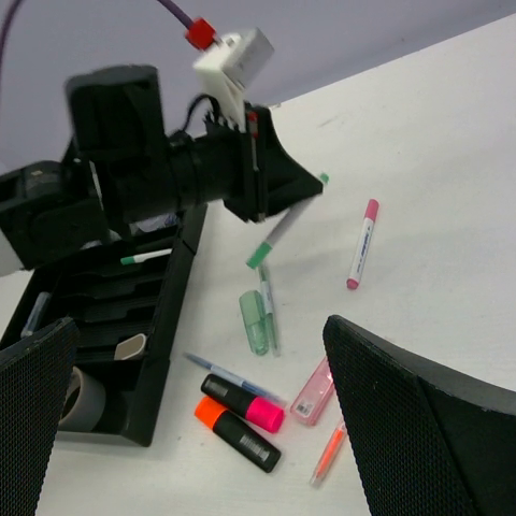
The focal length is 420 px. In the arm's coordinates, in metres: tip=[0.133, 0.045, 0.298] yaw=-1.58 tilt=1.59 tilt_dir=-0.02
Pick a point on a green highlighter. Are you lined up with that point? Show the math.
Green highlighter: at (252, 305)
Going straight down, the gripper lands at: (394, 490)
Gap right in the picture ≈ -0.104 m
Gap up in the picture ≈ 0.215 m
Picture right, in the arm's axes = (cos(yaw), sin(yaw)) = (cos(-1.58), sin(-1.58)) = (-0.009, -1.000)
Picture up, in the arm's axes = (-sin(yaw), cos(yaw)) = (1.000, -0.009)
Move = gap right × picture right + gap up × picture up = -0.104 × (-0.009, -1.000) + 0.215 × (1.000, -0.009) = (0.216, 0.102) m
Target = tip + move = (0.133, 0.045) + (0.216, 0.102) = (0.349, 0.147) m
Distance to move = √(0.216² + 0.102²) = 0.239 m
Lined up (within 0.02 m)? 0.239 ≥ 0.02, so no
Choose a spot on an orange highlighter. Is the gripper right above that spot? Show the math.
Orange highlighter: at (338, 438)
Going straight down, the gripper lands at: (394, 490)
Gap right in the picture ≈ -0.034 m
Gap up in the picture ≈ 0.048 m
Picture right, in the arm's axes = (cos(yaw), sin(yaw)) = (cos(-1.58), sin(-1.58)) = (-0.009, -1.000)
Picture up, in the arm's axes = (-sin(yaw), cos(yaw)) = (1.000, -0.009)
Move = gap right × picture right + gap up × picture up = -0.034 × (-0.009, -1.000) + 0.048 × (1.000, -0.009) = (0.048, 0.034) m
Target = tip + move = (0.133, 0.045) + (0.048, 0.034) = (0.181, 0.079) m
Distance to move = √(0.048² + 0.034²) = 0.059 m
Lined up (within 0.02 m)? 0.059 ≥ 0.02, so no
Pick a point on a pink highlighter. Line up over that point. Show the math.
Pink highlighter: at (309, 403)
Going straight down, the gripper lands at: (394, 490)
Gap right in the picture ≈ -0.054 m
Gap up in the picture ≈ 0.081 m
Picture right, in the arm's axes = (cos(yaw), sin(yaw)) = (cos(-1.58), sin(-1.58)) = (-0.009, -1.000)
Picture up, in the arm's axes = (-sin(yaw), cos(yaw)) = (1.000, -0.009)
Move = gap right × picture right + gap up × picture up = -0.054 × (-0.009, -1.000) + 0.081 × (1.000, -0.009) = (0.081, 0.053) m
Target = tip + move = (0.133, 0.045) + (0.081, 0.053) = (0.214, 0.098) m
Distance to move = √(0.081² + 0.053²) = 0.097 m
Lined up before the move (within 0.02 m)? 0.097 ≥ 0.02, so no
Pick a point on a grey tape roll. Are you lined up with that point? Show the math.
Grey tape roll: at (84, 403)
Going straight down, the gripper lands at: (394, 490)
Gap right in the picture ≈ -0.330 m
Gap up in the picture ≈ 0.131 m
Picture right, in the arm's axes = (cos(yaw), sin(yaw)) = (cos(-1.58), sin(-1.58)) = (-0.009, -1.000)
Picture up, in the arm's axes = (-sin(yaw), cos(yaw)) = (1.000, -0.009)
Move = gap right × picture right + gap up × picture up = -0.330 × (-0.009, -1.000) + 0.131 × (1.000, -0.009) = (0.134, 0.329) m
Target = tip + move = (0.133, 0.045) + (0.134, 0.329) = (0.267, 0.374) m
Distance to move = √(0.134² + 0.329²) = 0.355 m
Lined up (within 0.02 m)? 0.355 ≥ 0.02, so no
